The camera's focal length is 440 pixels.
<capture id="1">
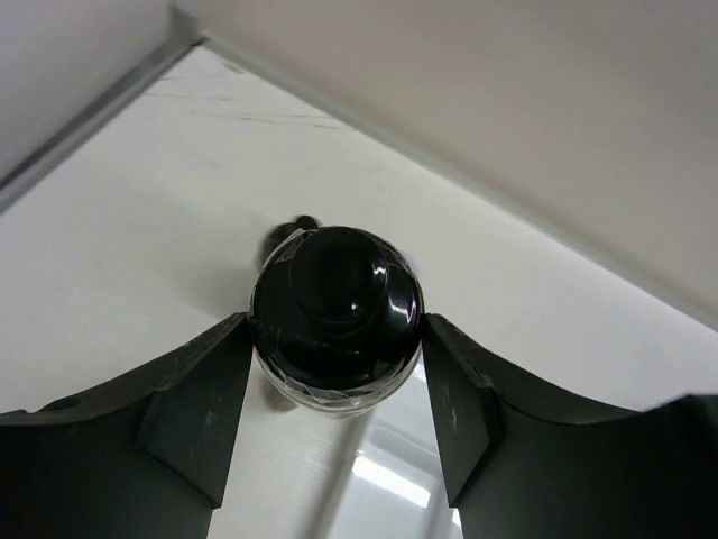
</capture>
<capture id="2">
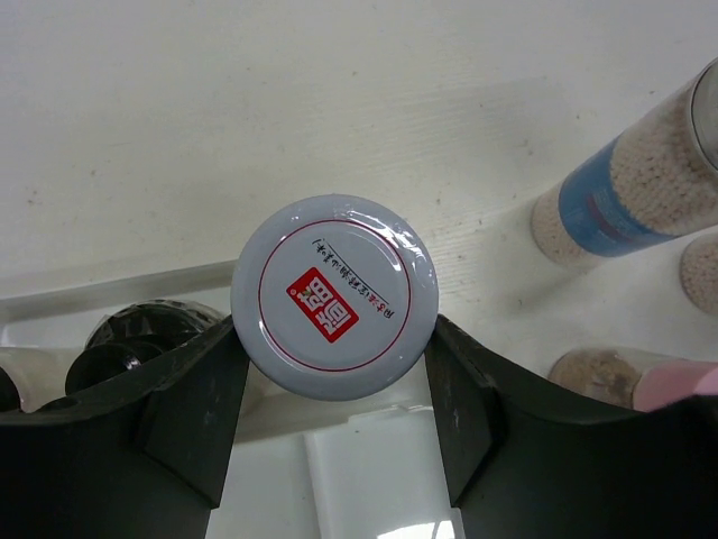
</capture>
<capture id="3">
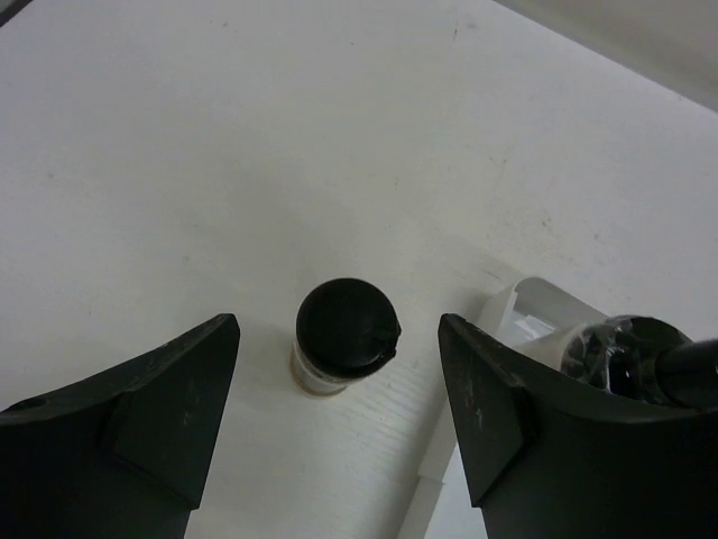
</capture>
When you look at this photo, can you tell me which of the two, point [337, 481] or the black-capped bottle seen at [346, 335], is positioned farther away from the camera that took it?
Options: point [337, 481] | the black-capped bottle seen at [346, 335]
point [337, 481]
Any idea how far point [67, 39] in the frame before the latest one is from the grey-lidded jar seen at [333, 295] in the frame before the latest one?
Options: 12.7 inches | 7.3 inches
12.7 inches
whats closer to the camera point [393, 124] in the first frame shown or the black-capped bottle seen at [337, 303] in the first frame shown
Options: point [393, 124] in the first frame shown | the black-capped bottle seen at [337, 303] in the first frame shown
the black-capped bottle seen at [337, 303] in the first frame shown
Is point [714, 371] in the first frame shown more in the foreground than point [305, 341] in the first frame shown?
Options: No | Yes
No
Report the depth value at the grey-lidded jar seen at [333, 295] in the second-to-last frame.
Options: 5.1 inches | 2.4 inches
5.1 inches
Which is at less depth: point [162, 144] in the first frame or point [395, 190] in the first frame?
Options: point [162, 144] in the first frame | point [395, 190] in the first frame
point [162, 144] in the first frame
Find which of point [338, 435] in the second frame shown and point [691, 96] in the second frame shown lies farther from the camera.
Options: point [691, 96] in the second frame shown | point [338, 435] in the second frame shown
point [338, 435] in the second frame shown
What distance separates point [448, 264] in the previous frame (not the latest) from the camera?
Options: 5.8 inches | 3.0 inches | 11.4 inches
11.4 inches
